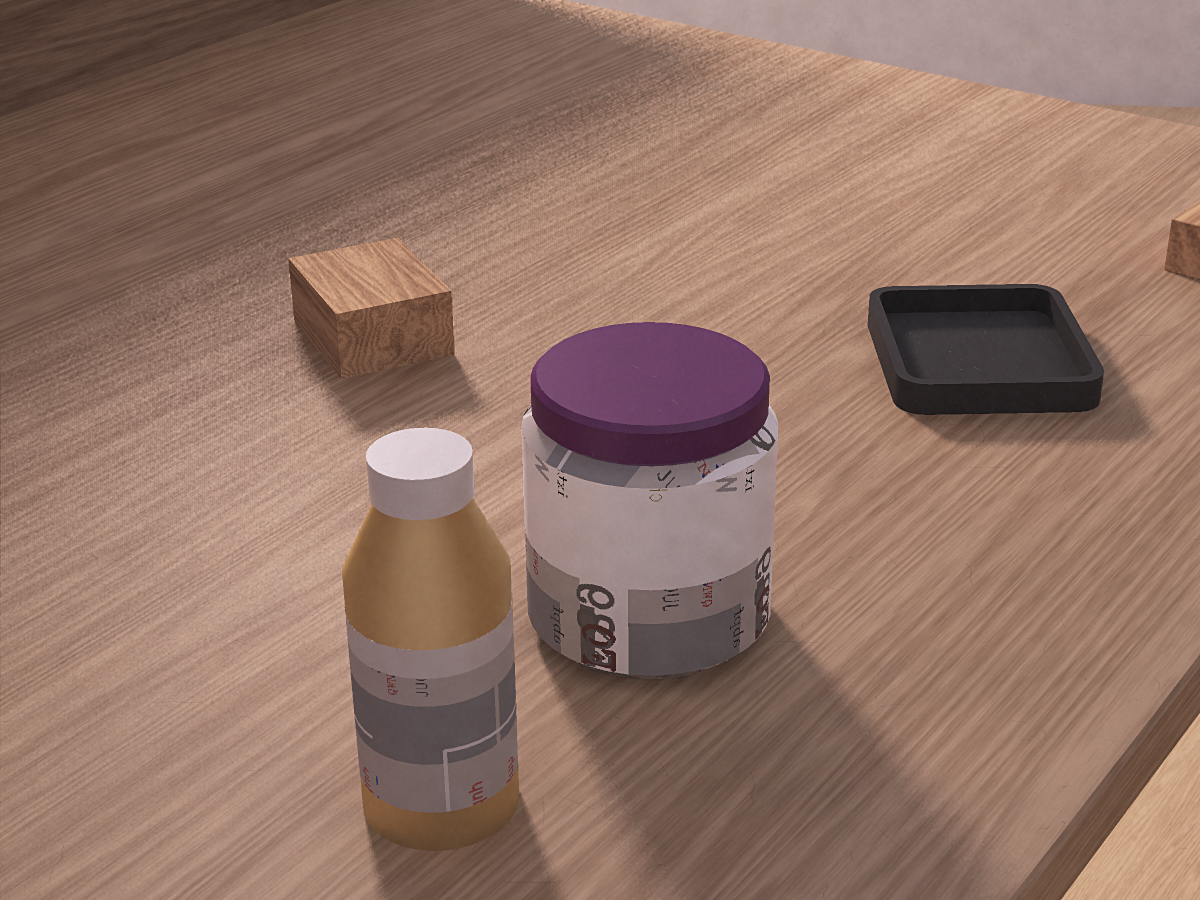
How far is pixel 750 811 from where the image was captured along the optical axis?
587mm

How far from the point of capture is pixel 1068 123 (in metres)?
1.132

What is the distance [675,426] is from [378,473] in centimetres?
11.5

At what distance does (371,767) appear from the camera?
1.861ft

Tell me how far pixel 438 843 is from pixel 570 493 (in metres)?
0.120

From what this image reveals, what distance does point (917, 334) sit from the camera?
875 mm

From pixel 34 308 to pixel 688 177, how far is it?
36.5 centimetres

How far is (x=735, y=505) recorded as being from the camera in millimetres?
618

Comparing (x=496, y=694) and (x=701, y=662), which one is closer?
(x=496, y=694)

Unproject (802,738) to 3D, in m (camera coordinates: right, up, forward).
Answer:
(0.066, -0.095, 0.618)

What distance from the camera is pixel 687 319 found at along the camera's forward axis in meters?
0.898

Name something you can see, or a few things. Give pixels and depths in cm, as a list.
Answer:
- tray (983, 350): 86.0 cm
- block (371, 307): 83.7 cm

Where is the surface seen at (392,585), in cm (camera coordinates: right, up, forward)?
(-5.8, -3.8, 53.1)

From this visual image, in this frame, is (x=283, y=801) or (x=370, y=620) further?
(x=283, y=801)

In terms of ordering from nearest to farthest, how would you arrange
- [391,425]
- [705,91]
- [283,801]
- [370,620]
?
[370,620] < [283,801] < [391,425] < [705,91]

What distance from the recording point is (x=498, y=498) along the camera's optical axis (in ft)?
2.475

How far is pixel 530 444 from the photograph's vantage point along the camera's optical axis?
62.8 centimetres

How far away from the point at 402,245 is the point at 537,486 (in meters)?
0.299
